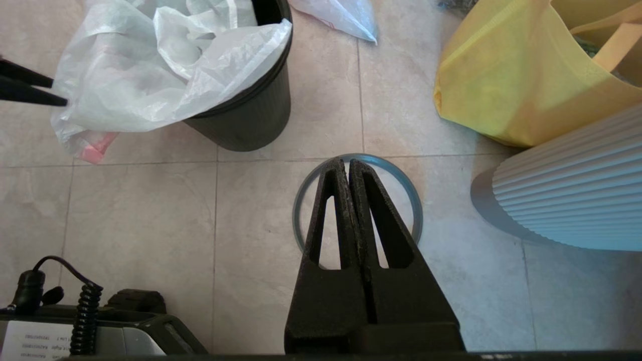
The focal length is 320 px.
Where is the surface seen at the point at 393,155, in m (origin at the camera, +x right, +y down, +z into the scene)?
(0.144, -0.051, 0.656)

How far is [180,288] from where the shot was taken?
0.611 metres

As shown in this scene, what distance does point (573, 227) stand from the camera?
1.427 feet

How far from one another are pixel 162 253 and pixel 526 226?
66.6 cm

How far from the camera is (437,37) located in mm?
689

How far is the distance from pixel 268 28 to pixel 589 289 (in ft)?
2.391

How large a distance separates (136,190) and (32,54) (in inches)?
15.27

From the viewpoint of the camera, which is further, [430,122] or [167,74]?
[430,122]

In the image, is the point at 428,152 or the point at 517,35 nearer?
the point at 517,35

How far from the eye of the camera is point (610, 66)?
0.438m

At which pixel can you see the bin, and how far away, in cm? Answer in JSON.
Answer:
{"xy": [251, 120], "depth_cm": 48.4}

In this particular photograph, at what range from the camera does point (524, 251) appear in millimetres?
622

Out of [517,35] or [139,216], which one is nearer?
[517,35]

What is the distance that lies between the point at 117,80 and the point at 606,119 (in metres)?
0.579

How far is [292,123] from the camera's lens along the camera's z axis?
2.191 feet

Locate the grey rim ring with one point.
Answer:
(409, 190)

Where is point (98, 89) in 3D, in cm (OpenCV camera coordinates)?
(-28.0, -11.3, 39.8)

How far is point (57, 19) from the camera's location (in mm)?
700

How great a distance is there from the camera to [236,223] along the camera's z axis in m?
0.635
